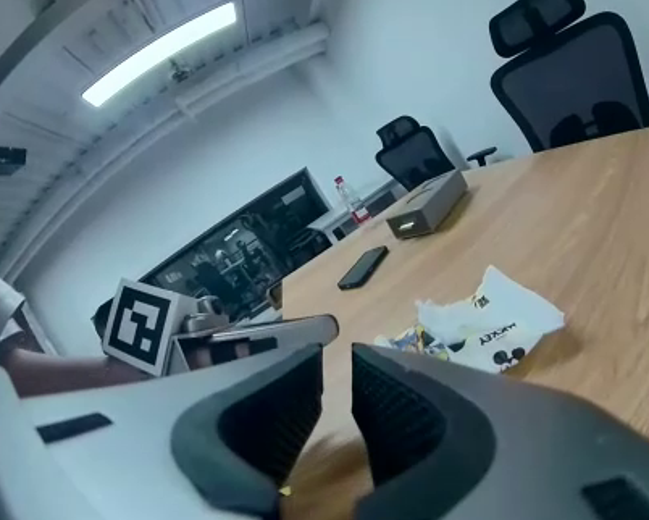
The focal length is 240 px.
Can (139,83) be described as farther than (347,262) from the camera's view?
Yes

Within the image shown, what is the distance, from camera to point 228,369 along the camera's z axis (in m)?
0.081

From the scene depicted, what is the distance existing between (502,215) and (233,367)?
47.9 cm

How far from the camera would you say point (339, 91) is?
2353mm

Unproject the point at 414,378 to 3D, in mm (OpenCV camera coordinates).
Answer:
(29, 40, 76)

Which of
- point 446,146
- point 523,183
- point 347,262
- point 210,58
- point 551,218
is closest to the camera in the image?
point 551,218

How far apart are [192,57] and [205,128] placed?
811 mm

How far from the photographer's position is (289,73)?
7.887 feet

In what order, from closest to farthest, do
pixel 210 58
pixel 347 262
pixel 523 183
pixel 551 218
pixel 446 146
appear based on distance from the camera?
pixel 551 218, pixel 523 183, pixel 347 262, pixel 446 146, pixel 210 58

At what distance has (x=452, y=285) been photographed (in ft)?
1.057

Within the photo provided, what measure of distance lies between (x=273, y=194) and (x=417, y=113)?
180.0 centimetres

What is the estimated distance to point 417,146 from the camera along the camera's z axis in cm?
158.2

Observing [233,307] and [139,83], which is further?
[233,307]

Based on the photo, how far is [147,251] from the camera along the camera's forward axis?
2595 mm

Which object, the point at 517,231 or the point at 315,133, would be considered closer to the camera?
the point at 517,231

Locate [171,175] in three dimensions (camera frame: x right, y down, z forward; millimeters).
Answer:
(-1777, -936, 2454)

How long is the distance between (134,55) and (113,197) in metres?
2.002

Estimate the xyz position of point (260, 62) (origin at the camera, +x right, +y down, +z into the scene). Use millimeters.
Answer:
(-647, -1904, 1882)

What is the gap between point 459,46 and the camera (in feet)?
3.257

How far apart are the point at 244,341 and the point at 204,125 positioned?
3.024m

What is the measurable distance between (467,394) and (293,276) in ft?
2.936

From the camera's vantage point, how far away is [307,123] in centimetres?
257.9

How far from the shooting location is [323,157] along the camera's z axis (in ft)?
8.868
